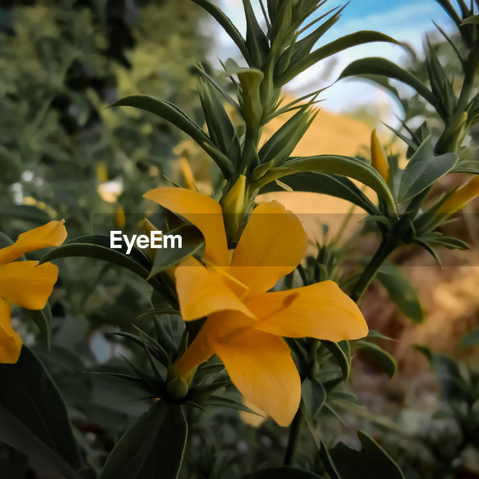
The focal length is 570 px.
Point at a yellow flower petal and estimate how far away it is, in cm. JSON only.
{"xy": [309, 313], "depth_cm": 8.1}
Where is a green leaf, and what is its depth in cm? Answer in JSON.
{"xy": [14, 406], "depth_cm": 11.6}
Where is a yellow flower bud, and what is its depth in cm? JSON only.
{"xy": [233, 207], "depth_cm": 8.4}
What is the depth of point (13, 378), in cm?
11.6
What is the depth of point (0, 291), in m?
0.10
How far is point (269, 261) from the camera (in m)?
0.09
